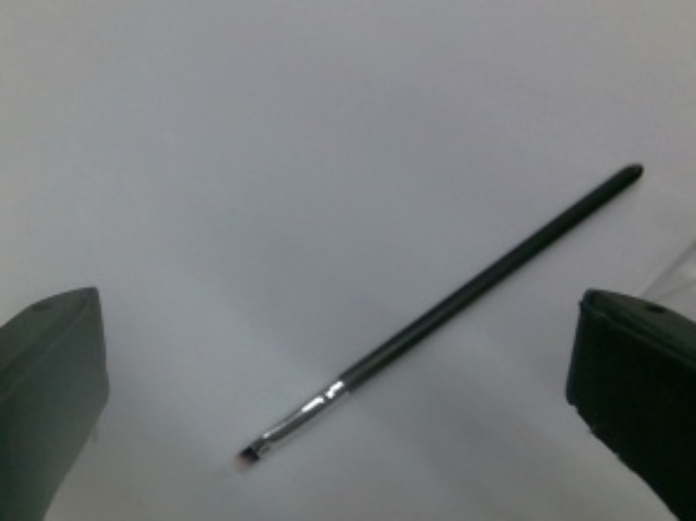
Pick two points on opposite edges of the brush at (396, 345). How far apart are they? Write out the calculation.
Real size ≈ 15.2 cm
Opposite edges: (238, 462), (641, 166)
Apparent size = √((641 − 238)² + (462 − 166)²) = 500 px
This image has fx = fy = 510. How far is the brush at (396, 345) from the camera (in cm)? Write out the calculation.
Distance from the camera = focal length × real size / apparent size = 510 × 15.2 / 500 = 15.5 cm
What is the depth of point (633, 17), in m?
0.178
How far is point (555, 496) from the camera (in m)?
0.133
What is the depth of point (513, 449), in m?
0.138
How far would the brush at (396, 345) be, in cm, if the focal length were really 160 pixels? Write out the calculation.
Distance from the camera = focal length × real size / apparent size = 160 × 15.2 / 500 = 4.9 cm
